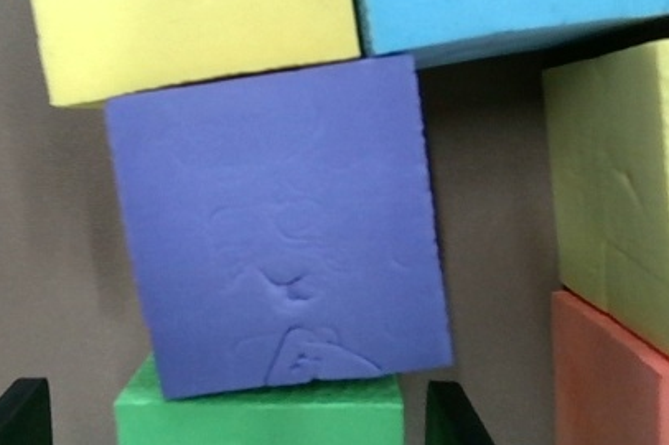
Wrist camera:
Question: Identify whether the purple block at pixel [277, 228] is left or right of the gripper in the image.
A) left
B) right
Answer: B)

